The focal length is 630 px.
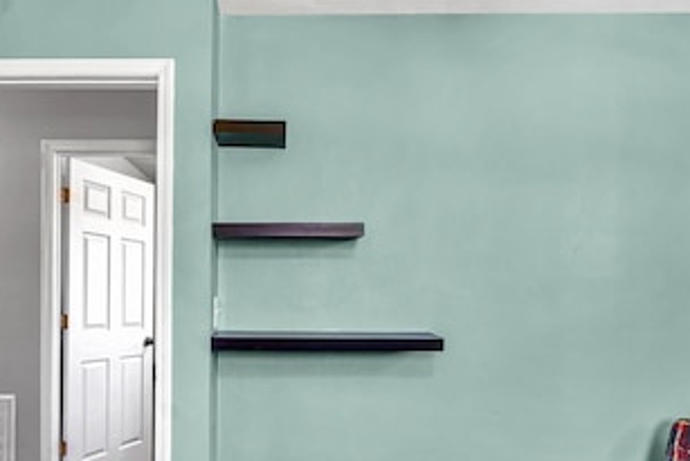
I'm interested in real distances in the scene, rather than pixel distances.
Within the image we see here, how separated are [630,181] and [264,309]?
5.29 feet

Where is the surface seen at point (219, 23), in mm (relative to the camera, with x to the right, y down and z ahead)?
(-532, -831, 2690)

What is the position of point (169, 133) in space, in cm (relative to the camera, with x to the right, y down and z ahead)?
(-67, -35, 239)

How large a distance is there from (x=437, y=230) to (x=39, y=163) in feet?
7.48

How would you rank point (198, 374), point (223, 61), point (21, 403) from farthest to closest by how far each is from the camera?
point (21, 403), point (223, 61), point (198, 374)

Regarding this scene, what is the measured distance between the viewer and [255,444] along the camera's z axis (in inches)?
99.5

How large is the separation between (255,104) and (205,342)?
102cm

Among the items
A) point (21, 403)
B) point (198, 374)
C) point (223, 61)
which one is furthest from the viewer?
point (21, 403)

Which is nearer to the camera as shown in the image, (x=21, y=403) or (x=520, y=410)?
(x=520, y=410)

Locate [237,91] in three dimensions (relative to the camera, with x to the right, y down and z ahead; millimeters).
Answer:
(-463, -564, 2698)

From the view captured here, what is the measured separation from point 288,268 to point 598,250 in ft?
4.25

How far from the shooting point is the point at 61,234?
3.51 meters

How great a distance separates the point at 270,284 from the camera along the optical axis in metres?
2.62

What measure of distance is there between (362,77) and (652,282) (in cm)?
148

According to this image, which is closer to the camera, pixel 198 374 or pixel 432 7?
pixel 198 374

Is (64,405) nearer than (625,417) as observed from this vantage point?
No

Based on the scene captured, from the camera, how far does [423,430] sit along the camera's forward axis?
8.59 ft

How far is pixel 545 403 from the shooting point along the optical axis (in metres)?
2.69

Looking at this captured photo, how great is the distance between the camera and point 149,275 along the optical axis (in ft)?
14.2

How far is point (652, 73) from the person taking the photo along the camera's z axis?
290 centimetres

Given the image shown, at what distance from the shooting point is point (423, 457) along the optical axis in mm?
2606

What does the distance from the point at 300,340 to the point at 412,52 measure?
129 cm

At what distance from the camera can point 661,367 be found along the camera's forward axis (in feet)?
9.05
